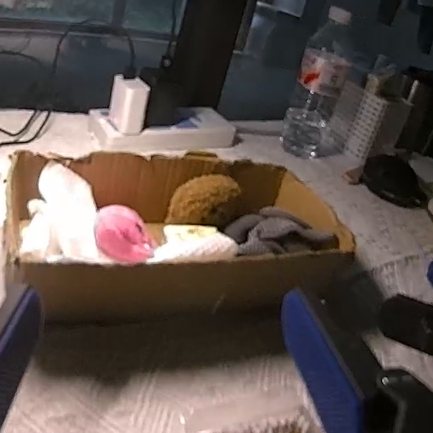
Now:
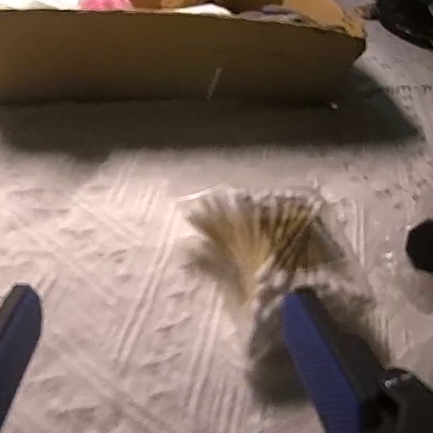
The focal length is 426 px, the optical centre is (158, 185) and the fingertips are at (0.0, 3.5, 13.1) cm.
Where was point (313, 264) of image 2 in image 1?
out of view
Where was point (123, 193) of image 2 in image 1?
[143, 417]
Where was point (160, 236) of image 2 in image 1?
out of view
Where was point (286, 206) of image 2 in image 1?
out of view
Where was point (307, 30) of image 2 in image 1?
[302, 256]
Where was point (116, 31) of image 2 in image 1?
[136, 278]
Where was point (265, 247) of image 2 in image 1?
out of view
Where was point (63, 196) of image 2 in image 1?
[93, 421]
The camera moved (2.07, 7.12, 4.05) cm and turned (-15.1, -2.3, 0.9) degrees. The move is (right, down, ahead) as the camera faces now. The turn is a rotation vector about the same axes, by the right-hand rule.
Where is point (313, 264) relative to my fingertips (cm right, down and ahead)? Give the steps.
In image 1: out of view, so can't triangulate
Estimated depth ≈ 16.9 cm
Right of the camera ≈ 6.5 cm
Down from the camera ≈ 3.3 cm
Offset = (right, down, depth) − fingertips = (6.5, 3.3, 16.9) − (0.0, 3.5, 13.1) = (6.5, -0.2, 3.8) cm
Would the fingertips close on that exact spot? no
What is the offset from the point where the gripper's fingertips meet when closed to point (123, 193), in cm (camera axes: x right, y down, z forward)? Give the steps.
In image 1: (143, 417)
Lens distortion: too large to triangulate
Estimated depth ≈ 21.6 cm
Right of the camera = (x − centre x) × depth / focal length = (123 − 158) × 21.6 / 426 = -1.8 cm
Down from the camera = (y − centre y) × depth / focal length = (193 − 185) × 21.6 / 426 = 0.4 cm
Offset = (right, down, depth) − fingertips = (-1.8, 0.4, 21.6) − (0.0, 3.5, 13.1) = (-1.8, -3.1, 8.5) cm
Would the fingertips close on that exact spot? no
